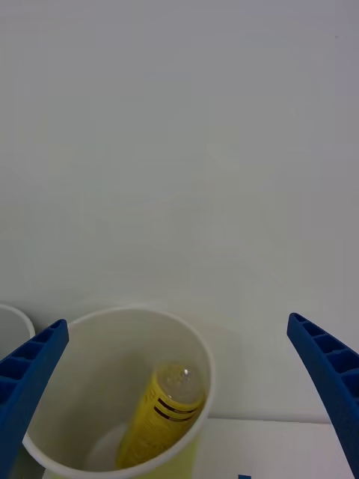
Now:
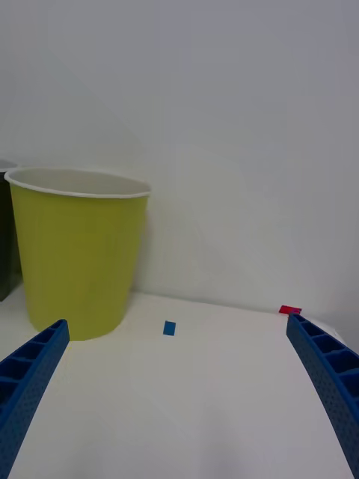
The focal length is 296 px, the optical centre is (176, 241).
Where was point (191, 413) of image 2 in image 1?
out of view
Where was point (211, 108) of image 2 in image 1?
[278, 224]
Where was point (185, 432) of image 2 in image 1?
out of view
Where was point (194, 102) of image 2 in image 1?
[254, 219]
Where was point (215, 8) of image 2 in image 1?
[280, 88]
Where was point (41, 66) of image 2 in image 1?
[32, 199]
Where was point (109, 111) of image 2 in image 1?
[134, 243]
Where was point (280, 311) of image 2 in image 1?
out of view
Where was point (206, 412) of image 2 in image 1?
out of view
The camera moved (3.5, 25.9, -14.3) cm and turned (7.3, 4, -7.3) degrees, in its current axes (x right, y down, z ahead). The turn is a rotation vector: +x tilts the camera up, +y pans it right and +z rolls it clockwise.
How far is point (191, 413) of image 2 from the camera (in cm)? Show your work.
Same point in image 1: out of view, so can't triangulate
Estimated depth ≈ 35.1 cm
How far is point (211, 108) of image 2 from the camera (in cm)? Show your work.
Same point in image 1: (278, 224)
Lens distortion: small
Without the rotation = (278, 224) rotated by (-7.3, -4, 7.3) degrees = (255, 273)
Parallax in y = 273 - 108 = 165 px
Pixels from centre = 273 - 241 = 32 px
Depth = (focal length * move down - pixels from centre * move ahead) / parallax = (296 * 25.9 - 32 * (-14.3)) / 165 = (7666.4 - (-457.6)) / 165 = 8124 / 165 = 49.2 cm
